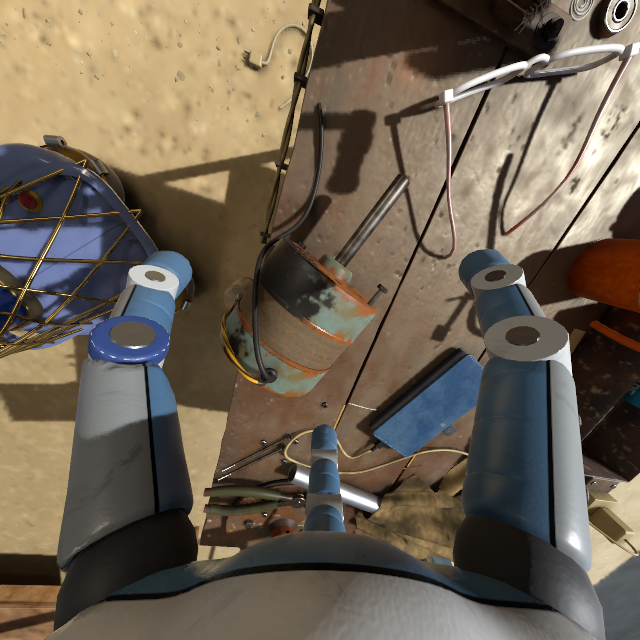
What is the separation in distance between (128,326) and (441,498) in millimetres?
550

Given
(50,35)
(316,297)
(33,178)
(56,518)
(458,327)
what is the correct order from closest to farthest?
(316,297), (458,327), (33,178), (50,35), (56,518)

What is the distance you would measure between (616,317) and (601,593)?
173.44 inches

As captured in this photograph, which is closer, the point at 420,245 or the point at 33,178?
the point at 420,245

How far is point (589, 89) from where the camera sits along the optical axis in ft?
0.729

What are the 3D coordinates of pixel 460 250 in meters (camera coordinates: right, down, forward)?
(0.156, -0.077, 0.268)

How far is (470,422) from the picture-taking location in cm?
37.4

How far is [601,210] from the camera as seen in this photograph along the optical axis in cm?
26.7

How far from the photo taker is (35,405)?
1043 mm

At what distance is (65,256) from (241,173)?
534 millimetres

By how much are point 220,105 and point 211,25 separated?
17.3cm

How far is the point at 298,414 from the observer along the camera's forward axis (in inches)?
13.15

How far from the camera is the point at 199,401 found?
111.8cm

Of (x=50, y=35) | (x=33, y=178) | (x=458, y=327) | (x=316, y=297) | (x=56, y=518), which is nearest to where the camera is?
(x=316, y=297)

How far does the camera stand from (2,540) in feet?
4.389

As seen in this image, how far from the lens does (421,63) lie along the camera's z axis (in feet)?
0.667

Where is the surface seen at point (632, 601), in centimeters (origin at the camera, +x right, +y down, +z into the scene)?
(347.8, 313.3, 268.6)

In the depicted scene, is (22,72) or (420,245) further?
(22,72)

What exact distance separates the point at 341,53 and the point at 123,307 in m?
0.257

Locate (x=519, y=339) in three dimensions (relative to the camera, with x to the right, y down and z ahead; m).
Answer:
(0.053, 0.005, 0.064)

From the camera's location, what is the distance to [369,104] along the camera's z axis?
0.210 m

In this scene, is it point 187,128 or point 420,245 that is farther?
point 187,128

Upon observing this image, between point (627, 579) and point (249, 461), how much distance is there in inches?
177.55
